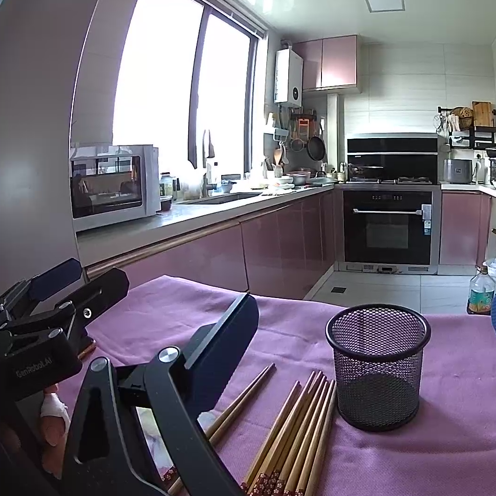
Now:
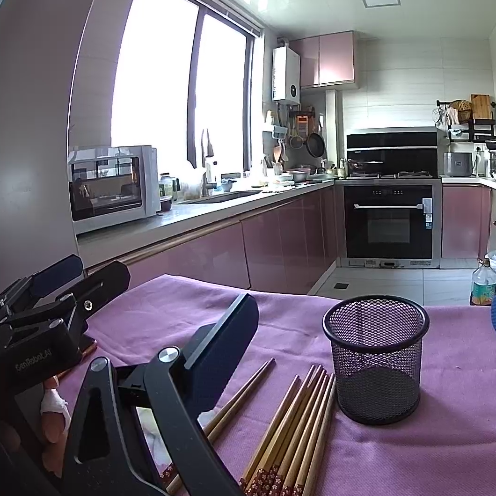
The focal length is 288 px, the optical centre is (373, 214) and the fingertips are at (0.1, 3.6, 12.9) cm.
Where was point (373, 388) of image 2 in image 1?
[373, 395]
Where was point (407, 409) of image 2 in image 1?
[406, 416]
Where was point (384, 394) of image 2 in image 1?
[384, 401]
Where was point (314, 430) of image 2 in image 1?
[314, 435]
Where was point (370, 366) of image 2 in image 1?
[371, 374]
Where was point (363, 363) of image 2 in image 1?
[364, 371]
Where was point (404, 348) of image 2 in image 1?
[405, 358]
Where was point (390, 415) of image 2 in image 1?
[390, 422]
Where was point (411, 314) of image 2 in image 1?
[412, 323]
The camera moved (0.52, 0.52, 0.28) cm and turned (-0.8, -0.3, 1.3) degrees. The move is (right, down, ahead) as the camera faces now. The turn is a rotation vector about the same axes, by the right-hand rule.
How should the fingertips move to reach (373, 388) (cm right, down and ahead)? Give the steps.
Match in image 1: (373, 395)
Lens distortion: too large to triangulate
Depth by eye ≈ 19.6 cm
Right of the camera ≈ 0.0 cm
Down from the camera ≈ 13.6 cm
From the fingertips = (right, down, depth) - fingertips = (0.0, 13.6, 19.6) - (0.1, 3.6, 12.9) = (-0.1, 10.0, 6.7) cm
Between the fingers? no
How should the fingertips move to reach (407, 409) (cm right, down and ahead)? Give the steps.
Match in image 1: (406, 416)
Lens distortion: too large to triangulate
Depth by eye ≈ 21.2 cm
Right of the camera ≈ 3.1 cm
Down from the camera ≈ 17.4 cm
From the fingertips = (right, down, depth) - fingertips = (3.1, 17.4, 21.2) - (0.1, 3.6, 12.9) = (3.0, 13.8, 8.3) cm
Between the fingers? no
